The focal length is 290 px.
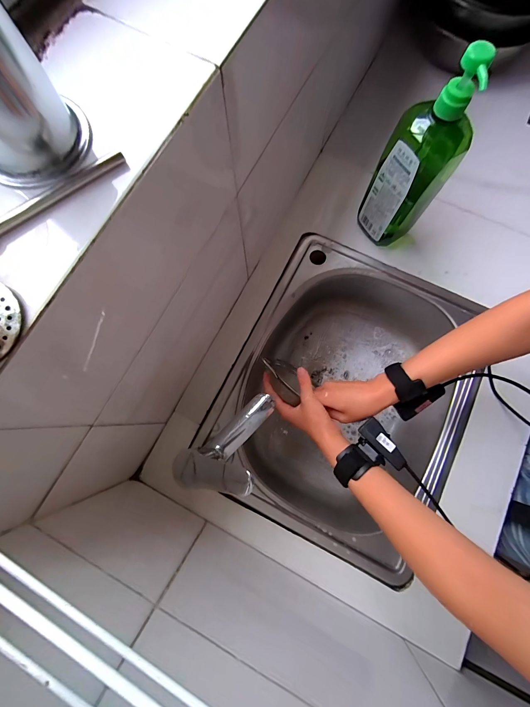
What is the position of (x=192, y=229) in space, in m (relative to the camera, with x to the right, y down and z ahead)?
(-0.151, -0.257, 0.603)

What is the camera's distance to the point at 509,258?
56.9 cm

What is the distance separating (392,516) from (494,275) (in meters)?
0.522

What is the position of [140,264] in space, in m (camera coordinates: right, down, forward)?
(-0.236, -0.168, 0.553)

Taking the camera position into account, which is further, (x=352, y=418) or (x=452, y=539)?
(x=352, y=418)

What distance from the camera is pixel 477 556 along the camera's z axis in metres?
0.282

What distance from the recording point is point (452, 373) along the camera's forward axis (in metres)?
0.359

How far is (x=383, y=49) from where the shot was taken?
0.635 metres

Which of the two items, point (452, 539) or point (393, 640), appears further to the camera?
point (393, 640)

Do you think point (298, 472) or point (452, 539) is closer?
point (452, 539)

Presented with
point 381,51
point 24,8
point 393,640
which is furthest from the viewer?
point 381,51

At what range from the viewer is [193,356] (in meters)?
0.545

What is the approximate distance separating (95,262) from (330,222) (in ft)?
1.648

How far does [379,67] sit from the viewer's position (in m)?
0.651

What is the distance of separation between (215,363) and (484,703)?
0.586m

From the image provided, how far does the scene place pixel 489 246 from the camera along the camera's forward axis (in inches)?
22.36

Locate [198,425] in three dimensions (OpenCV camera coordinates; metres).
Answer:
(-0.113, 0.122, 0.494)

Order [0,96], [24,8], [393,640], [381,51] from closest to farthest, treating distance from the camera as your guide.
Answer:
[0,96]
[24,8]
[393,640]
[381,51]

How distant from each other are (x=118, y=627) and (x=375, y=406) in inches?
13.43

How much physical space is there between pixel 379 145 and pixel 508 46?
25.8 centimetres

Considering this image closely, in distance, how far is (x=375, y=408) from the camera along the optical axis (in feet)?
1.307

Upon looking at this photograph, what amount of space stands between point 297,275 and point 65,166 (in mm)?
407

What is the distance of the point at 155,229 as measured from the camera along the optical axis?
56.5 centimetres
